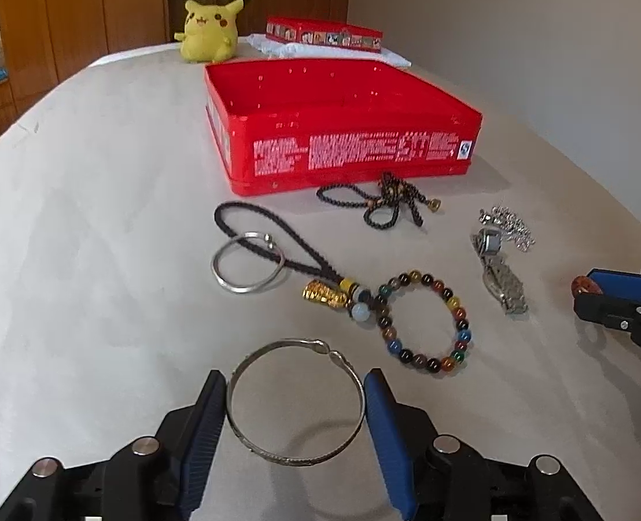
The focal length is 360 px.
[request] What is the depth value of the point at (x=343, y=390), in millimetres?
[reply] approximately 163 millimetres
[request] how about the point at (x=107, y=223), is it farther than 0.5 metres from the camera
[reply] nope
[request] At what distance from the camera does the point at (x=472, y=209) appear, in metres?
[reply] approximately 0.299 metres
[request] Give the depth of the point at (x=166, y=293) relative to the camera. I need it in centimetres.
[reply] approximately 19.6 centimetres
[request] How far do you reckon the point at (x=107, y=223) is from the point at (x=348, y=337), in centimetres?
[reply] approximately 20.1 centimetres
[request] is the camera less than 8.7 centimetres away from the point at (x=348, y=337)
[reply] nope
